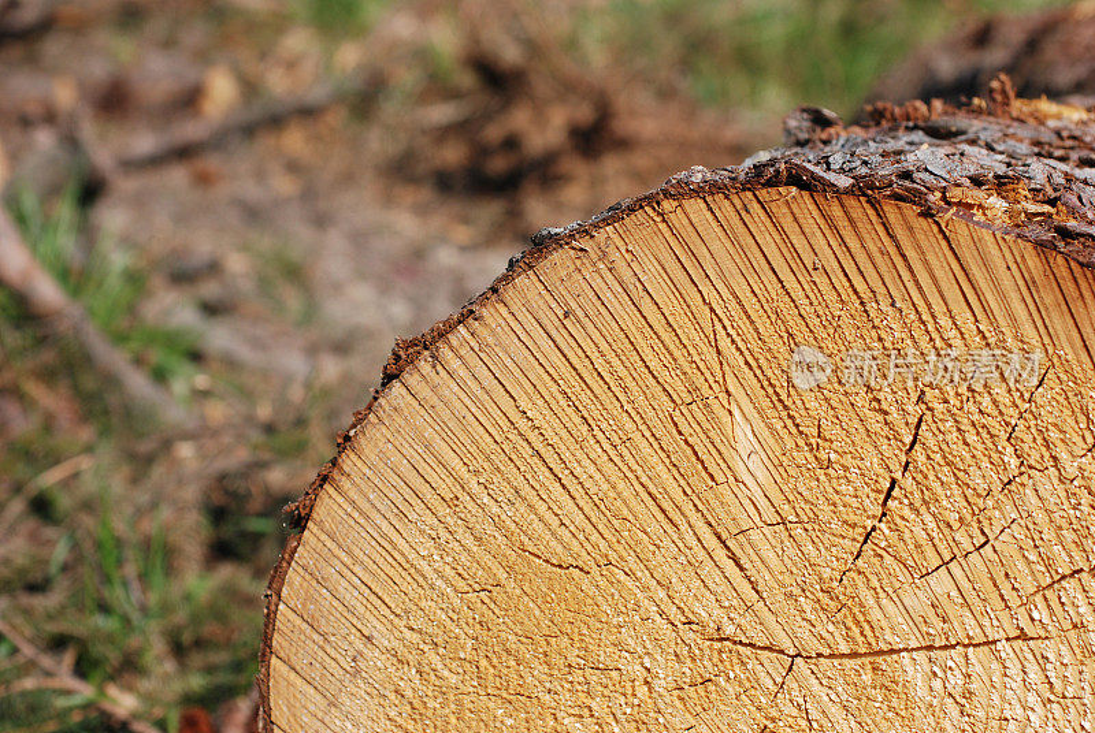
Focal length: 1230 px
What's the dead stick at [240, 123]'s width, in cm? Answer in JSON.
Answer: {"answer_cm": 2.4}
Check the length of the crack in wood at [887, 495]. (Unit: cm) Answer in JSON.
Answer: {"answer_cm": 8.6}
